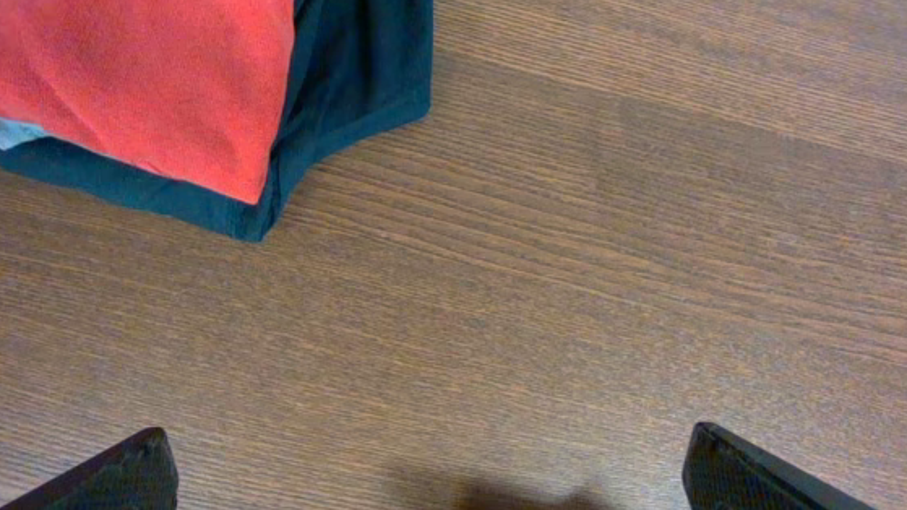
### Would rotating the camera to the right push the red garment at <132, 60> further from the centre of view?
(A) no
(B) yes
B

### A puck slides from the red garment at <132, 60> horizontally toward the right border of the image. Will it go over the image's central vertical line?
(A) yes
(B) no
A

